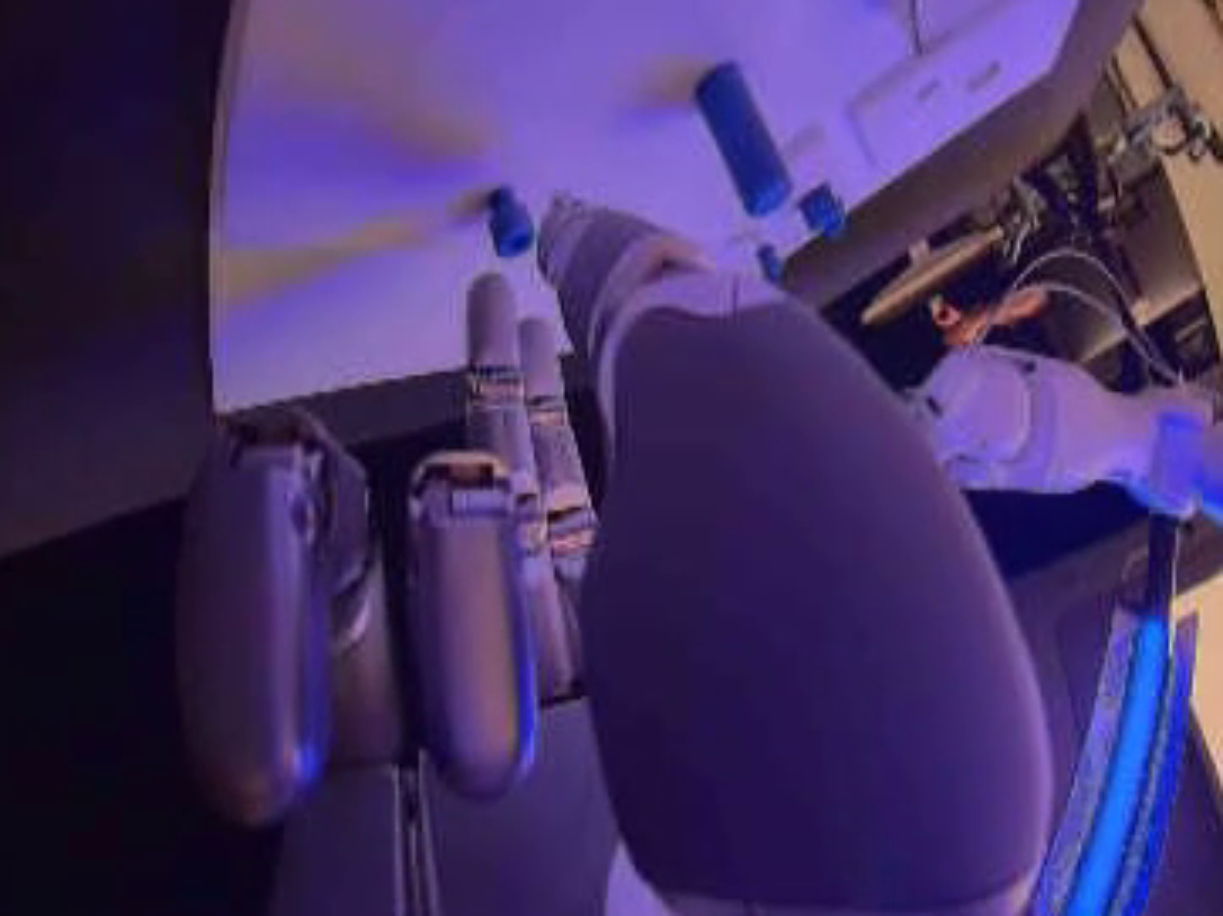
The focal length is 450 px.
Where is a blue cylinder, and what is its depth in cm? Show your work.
Position in the image: (755, 163)
Edge pixels: (714, 72), (774, 208)
Span in the image = √((774 - 714)² + (208 - 72)²) = 149 px
Physical span ≈ 4.2 cm
Depth = focal length · physical span / span in the image = 450 · 4.2 / 149 = 12.7 cm
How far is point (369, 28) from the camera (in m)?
0.072
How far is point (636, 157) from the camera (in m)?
0.163
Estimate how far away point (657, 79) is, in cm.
13.0
